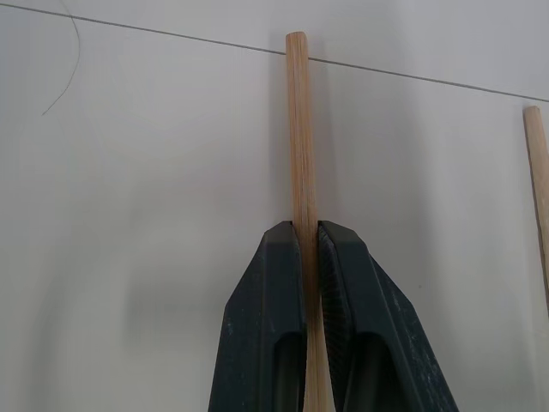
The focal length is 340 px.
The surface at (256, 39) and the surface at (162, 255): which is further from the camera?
surface at (256, 39)
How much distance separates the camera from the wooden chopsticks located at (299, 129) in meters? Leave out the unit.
0.105
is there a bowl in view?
No, no bowl.
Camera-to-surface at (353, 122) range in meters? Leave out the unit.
0.116
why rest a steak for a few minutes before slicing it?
Resting helps the meat hold on to its juices when it's cut.
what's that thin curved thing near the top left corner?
It looks like a stray hair or a fine thread.
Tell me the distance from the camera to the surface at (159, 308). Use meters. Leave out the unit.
0.095
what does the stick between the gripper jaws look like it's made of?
It looks like it's made of wood or bamboo.
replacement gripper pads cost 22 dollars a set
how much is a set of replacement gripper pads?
22 dollars
